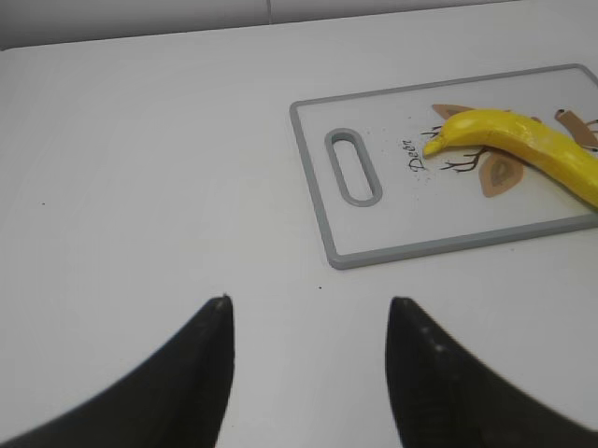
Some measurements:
how far left-right is the banana relative to the hand
A) 20 cm to the right
B) 20 cm to the left
A) 20 cm to the right
Is the cutting board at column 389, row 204 positioned to the left or right of the gripper in this frame?
A) left
B) right
B) right
By how much should the gripper move forward to bring its tips level with the cutting board?
A) 14 cm
B) 30 cm
B) 30 cm
What distance along the pointing axis separates the jaws from the banana?
A) 68 cm
B) 34 cm
C) 134 cm
B) 34 cm
